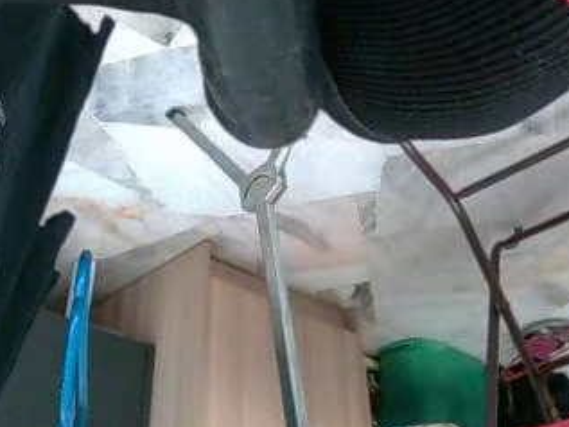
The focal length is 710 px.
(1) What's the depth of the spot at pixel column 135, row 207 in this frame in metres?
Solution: 1.555
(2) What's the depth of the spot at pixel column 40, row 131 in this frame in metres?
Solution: 0.767
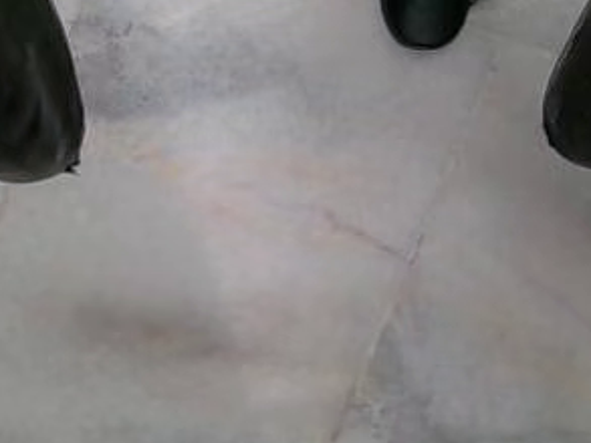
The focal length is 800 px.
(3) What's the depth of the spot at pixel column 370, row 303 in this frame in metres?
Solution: 0.639
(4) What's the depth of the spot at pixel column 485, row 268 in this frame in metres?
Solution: 0.632
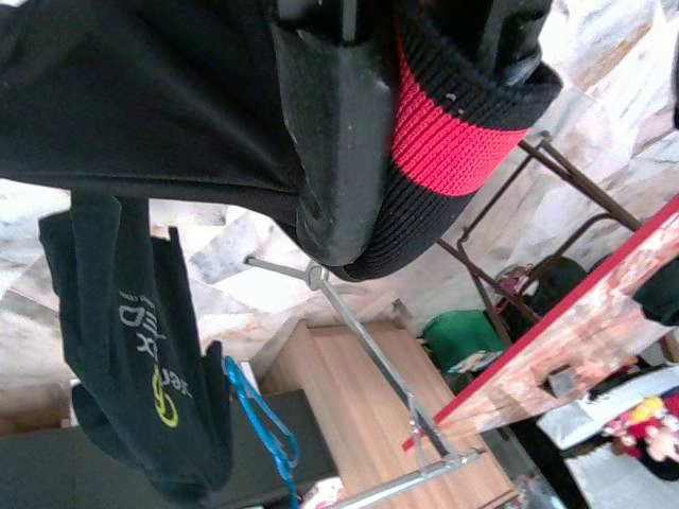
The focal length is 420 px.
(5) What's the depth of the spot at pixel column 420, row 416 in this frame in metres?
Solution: 0.869
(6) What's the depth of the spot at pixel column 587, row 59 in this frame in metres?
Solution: 1.334
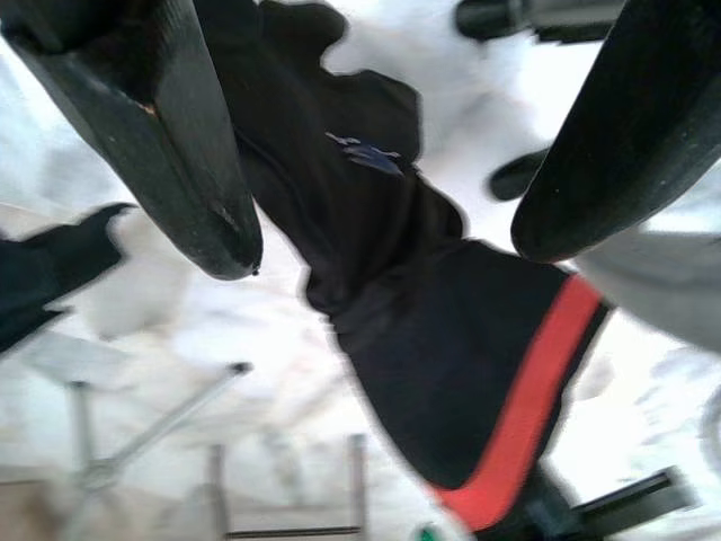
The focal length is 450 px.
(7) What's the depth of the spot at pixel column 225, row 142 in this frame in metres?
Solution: 0.076
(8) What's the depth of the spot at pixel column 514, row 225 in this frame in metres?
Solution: 0.107
